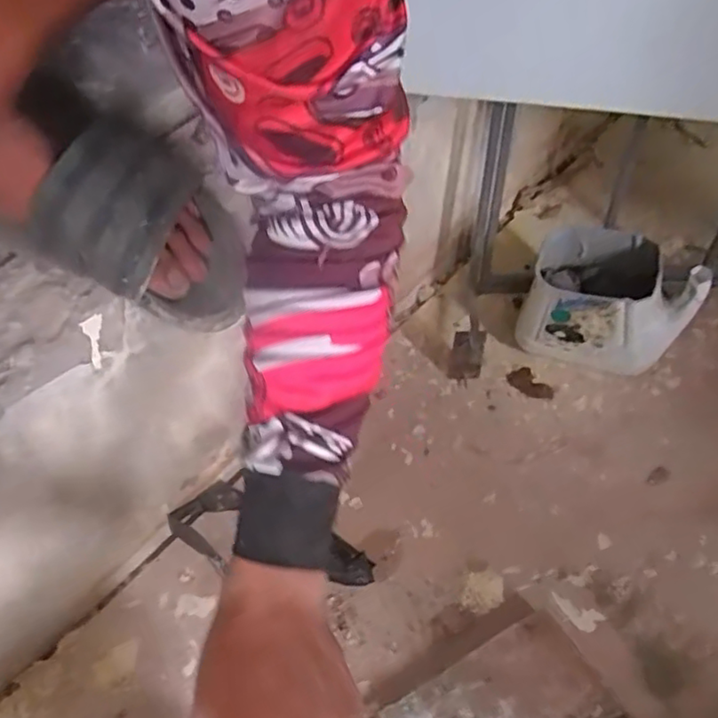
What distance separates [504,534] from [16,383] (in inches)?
18.43

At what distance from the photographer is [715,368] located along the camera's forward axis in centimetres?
76.7

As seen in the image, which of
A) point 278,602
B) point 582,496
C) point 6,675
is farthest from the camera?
point 582,496

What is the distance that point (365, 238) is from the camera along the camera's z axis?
0.332 m

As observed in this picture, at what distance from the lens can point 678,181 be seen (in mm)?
993

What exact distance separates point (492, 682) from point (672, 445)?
34.2cm

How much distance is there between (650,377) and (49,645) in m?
0.718

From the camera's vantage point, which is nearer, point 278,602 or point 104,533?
point 278,602

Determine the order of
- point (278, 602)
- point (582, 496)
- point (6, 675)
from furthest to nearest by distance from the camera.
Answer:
point (582, 496)
point (6, 675)
point (278, 602)

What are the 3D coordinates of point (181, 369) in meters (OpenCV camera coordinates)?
(-0.157, 0.014, 0.543)

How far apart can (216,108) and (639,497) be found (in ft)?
1.871

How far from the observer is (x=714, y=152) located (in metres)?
0.993

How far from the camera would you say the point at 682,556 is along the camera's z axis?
2.063 ft

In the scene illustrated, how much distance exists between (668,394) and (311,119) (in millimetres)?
617

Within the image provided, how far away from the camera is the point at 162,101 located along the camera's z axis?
24.17 inches

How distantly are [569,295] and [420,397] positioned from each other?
18.6 cm

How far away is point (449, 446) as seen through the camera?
68.7 centimetres

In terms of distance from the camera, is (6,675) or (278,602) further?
(6,675)

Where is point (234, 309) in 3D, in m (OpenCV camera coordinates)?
(-0.095, -0.032, 0.472)

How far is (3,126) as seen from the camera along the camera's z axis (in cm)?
41.6

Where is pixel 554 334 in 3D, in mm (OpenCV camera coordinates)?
(210, -18, 721)

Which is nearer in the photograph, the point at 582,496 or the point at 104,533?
the point at 104,533

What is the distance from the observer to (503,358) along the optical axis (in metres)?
0.770
